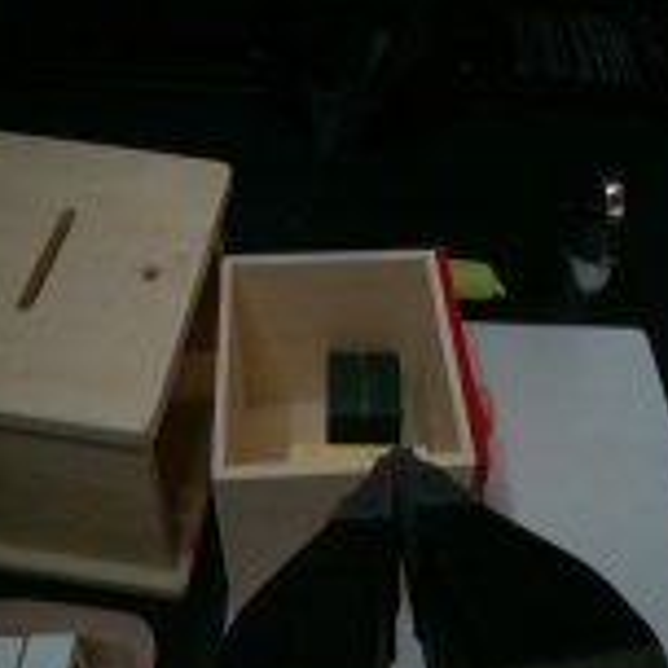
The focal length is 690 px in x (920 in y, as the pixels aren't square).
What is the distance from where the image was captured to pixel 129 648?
0.348m

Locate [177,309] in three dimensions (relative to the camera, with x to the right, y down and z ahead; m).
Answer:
(-0.072, -0.008, 0.328)

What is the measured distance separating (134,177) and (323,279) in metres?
0.108

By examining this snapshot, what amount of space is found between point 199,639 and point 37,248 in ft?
0.554

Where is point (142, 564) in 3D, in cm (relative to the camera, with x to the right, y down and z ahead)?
(-10.2, 9.3, 37.1)

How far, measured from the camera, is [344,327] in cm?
40.7

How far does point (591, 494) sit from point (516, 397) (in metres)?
0.066

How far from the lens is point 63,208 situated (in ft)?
1.203

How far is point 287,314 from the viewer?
0.403 metres

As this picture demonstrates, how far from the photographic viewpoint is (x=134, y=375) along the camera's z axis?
30.7 centimetres

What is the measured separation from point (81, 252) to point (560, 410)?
0.941 feet

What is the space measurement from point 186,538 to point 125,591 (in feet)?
0.125

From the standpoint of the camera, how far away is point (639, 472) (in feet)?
1.323

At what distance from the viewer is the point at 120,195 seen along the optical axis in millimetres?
371

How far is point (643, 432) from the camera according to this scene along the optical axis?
418 millimetres

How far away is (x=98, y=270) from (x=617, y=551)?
29.8 cm

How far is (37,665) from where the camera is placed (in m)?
0.309

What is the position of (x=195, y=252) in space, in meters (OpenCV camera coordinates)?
(-0.068, -0.030, 0.348)
